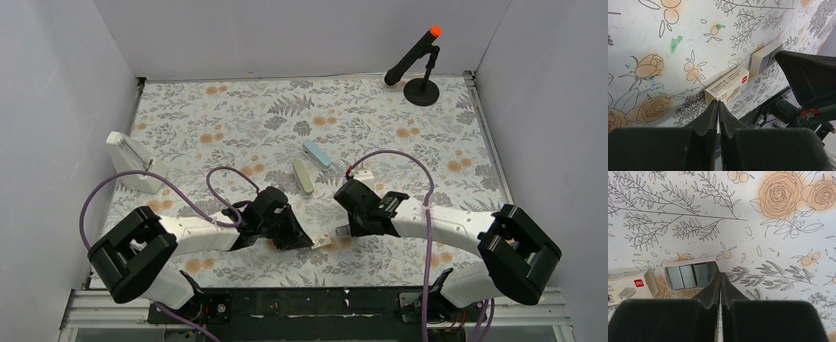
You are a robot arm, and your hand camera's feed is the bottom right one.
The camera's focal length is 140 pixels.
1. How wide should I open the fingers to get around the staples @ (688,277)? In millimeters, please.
13 millimeters
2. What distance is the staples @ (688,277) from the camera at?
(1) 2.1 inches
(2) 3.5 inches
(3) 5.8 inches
3
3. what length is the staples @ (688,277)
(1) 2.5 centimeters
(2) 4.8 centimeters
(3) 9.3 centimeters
1
